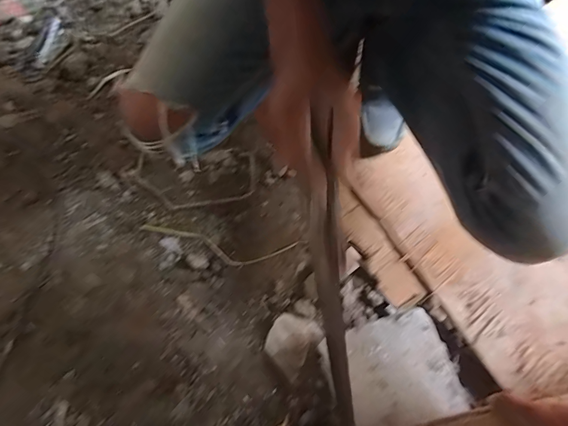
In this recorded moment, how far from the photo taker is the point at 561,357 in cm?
49.5

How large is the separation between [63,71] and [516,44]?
71.7 cm

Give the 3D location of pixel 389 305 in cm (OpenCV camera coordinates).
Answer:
(16.4, 14.5, 53.5)

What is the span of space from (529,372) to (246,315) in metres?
0.42

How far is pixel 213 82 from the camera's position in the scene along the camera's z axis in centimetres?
38.4

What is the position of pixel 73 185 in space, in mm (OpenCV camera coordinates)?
(-359, -47, 585)

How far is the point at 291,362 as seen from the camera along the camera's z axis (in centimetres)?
49.7

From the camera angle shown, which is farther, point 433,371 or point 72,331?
point 72,331

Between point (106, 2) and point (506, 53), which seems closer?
point (506, 53)

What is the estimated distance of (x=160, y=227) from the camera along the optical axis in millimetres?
575

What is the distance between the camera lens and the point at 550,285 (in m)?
0.53

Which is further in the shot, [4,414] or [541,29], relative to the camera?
[4,414]

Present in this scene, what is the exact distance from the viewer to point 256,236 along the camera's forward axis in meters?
0.57

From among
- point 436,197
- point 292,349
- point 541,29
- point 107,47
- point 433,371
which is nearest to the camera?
point 541,29

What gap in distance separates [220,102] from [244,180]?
0.734 feet

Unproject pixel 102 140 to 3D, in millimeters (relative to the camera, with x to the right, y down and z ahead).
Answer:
(-323, -129, 607)

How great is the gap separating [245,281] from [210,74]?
1.020 feet

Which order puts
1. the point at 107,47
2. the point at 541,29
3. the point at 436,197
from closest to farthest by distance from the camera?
the point at 541,29, the point at 436,197, the point at 107,47

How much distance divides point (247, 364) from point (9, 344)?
34.9cm

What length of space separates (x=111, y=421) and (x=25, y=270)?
10.64 inches

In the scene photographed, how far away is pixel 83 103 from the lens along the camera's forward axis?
628mm

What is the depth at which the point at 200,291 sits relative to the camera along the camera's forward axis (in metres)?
0.54

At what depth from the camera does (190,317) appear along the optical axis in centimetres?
51.8
